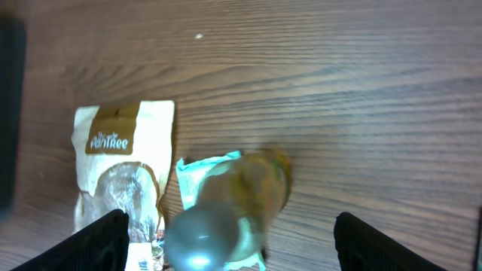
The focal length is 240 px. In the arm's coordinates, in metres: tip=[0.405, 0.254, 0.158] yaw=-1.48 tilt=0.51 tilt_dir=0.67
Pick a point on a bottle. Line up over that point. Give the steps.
Bottle: pixel (216, 232)
Where the gripper would land: (286, 168)
Gap right in the picture ≈ -0.012 m
Gap up in the picture ≈ -0.007 m
Picture right, in the arm's axes = (cos(yaw), sin(yaw)) = (cos(-1.48), sin(-1.48)) = (0.091, -0.996)
Picture up, in the arm's axes = (-sin(yaw), cos(yaw)) = (0.996, 0.091)
Move = gap right · picture right + gap up · picture up = -0.012 · (0.091, -0.996) + (-0.007) · (0.996, 0.091) = (-0.008, 0.011) m
Target = tip + move = (0.405, 0.254) + (-0.008, 0.011) = (0.397, 0.265) m
Distance to move = √((-0.008)² + 0.011²) = 0.014 m
Lined up before the move (within 0.02 m)? 0.014 < 0.02, so yes
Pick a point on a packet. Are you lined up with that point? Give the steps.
Packet: pixel (121, 136)
Where the gripper would land: (286, 168)
Gap right in the picture ≈ -0.188 m
Gap up in the picture ≈ 0.030 m
Picture right, in the arm's axes = (cos(yaw), sin(yaw)) = (cos(-1.48), sin(-1.48)) = (0.091, -0.996)
Picture up, in the arm's axes = (-sin(yaw), cos(yaw)) = (0.996, 0.091)
Move = gap right · picture right + gap up · picture up = -0.188 · (0.091, -0.996) + 0.030 · (0.996, 0.091) = (0.013, 0.190) m
Target = tip + move = (0.405, 0.254) + (0.013, 0.190) = (0.418, 0.444) m
Distance to move = √(0.013² + 0.190²) = 0.190 m
Lined up (within 0.02 m)? 0.190 ≥ 0.02, so no
